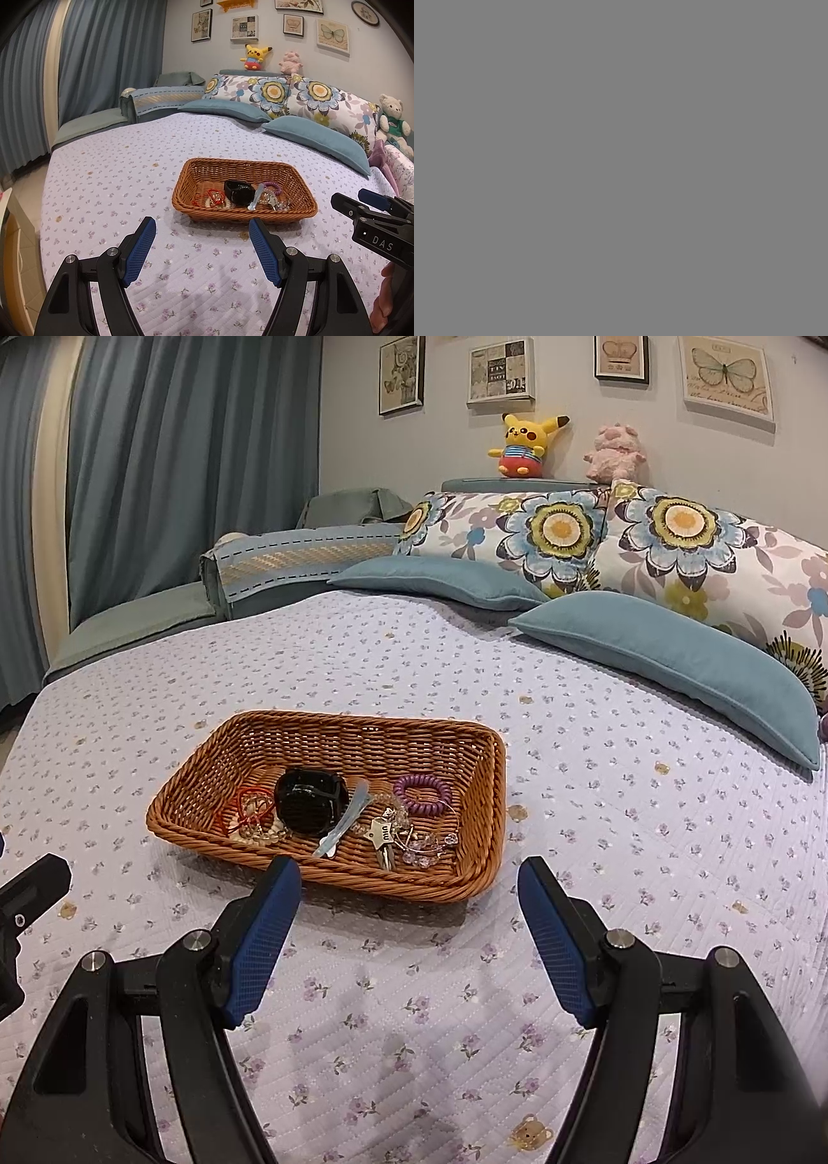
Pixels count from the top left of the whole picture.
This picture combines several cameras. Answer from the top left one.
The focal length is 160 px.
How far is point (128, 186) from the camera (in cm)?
38.9
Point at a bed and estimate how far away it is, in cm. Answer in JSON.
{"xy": [103, 181], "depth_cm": 39.5}
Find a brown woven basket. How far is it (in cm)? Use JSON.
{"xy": [297, 178], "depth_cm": 34.2}
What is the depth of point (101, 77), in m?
1.469
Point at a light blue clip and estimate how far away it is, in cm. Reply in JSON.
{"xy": [254, 199], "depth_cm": 32.9}
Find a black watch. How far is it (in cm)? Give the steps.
Position in the image: (239, 192)
Opposite edges: (224, 191), (254, 195)
Apparent size = √((254 − 224)² + (195 − 191)²) = 30 px
Real size ≈ 6.4 cm
Distance from the camera = focal length × real size ÷ apparent size = 160 × 6.4 ÷ 30 = 34.1 cm
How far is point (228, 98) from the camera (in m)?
1.058
